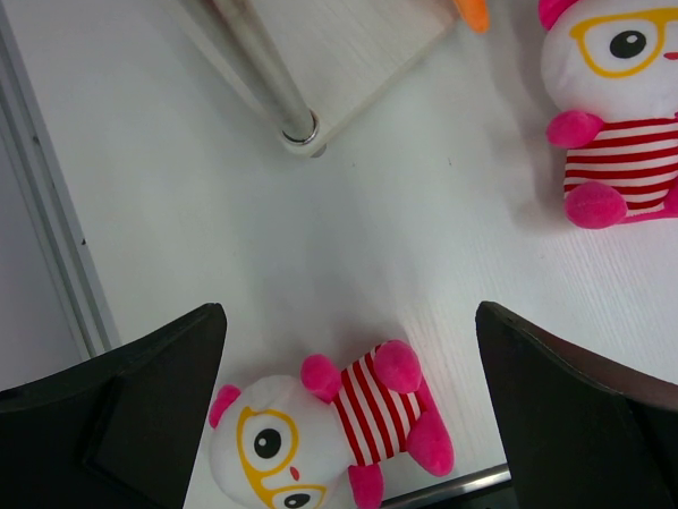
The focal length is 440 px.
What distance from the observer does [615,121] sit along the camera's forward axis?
1.060 ft

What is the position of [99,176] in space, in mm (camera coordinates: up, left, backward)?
(75, 231, -427)

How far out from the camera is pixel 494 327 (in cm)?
12.8

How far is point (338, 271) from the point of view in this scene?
0.406 metres

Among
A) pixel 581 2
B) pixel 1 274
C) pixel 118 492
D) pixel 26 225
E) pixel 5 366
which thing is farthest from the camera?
pixel 26 225

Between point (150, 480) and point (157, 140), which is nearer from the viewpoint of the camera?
point (150, 480)

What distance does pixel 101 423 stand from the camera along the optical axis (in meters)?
0.079

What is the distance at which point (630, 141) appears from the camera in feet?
1.051

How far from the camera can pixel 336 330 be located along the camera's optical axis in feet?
1.335

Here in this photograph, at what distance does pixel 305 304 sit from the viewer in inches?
16.12

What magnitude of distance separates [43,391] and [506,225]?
1.234 feet

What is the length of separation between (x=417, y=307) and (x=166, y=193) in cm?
25.9

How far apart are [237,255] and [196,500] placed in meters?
0.239

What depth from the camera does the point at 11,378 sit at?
15.38 inches

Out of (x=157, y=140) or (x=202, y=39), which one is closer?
(x=202, y=39)

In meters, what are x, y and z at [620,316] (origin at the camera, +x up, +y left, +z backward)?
(-0.055, -0.248, -0.382)

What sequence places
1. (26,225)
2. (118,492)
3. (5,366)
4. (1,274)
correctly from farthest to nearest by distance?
(26,225) → (1,274) → (5,366) → (118,492)

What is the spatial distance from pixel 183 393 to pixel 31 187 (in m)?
0.453

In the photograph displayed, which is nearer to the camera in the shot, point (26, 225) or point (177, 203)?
point (177, 203)

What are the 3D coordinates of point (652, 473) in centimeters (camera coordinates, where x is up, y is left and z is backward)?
(-3.1, -4.4, -6.1)

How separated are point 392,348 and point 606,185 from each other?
0.661 feet

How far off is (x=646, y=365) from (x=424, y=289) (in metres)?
0.205

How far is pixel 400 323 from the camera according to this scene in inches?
15.80
